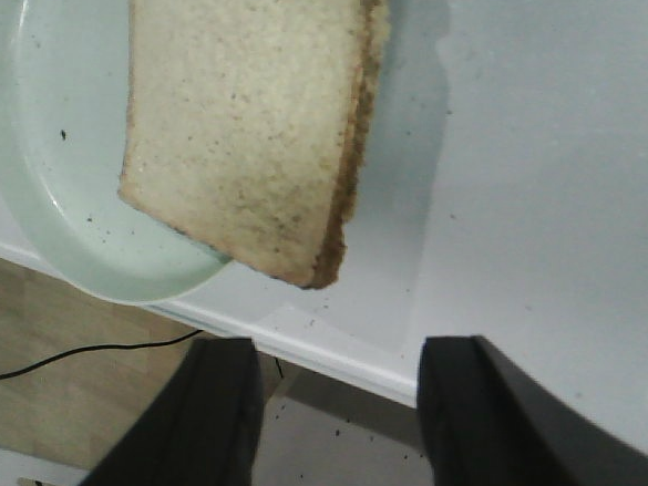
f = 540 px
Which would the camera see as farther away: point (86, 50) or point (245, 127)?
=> Point (86, 50).
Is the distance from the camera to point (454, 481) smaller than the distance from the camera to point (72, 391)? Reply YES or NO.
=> YES.
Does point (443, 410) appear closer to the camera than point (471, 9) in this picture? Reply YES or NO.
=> YES.
